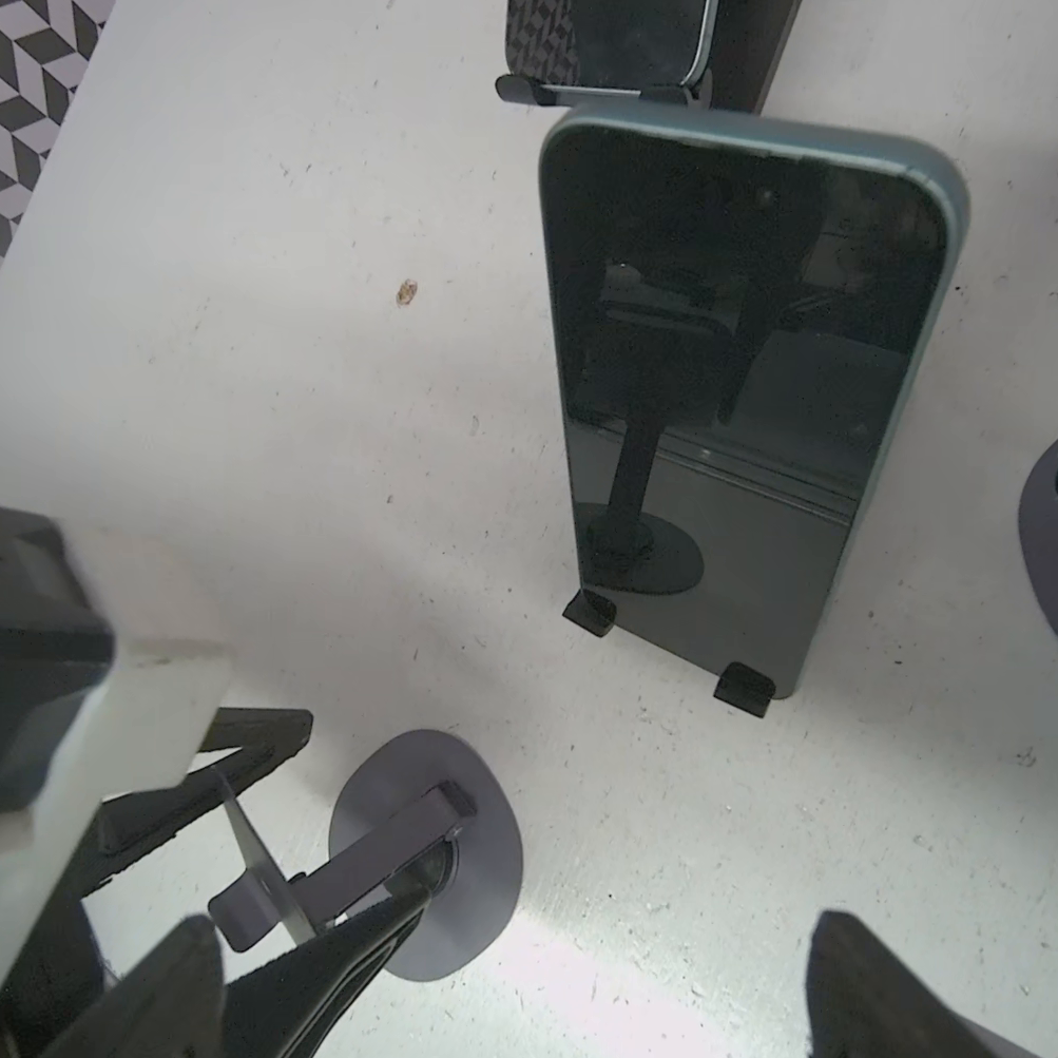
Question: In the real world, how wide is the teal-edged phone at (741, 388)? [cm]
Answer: roughly 6.8 centimetres

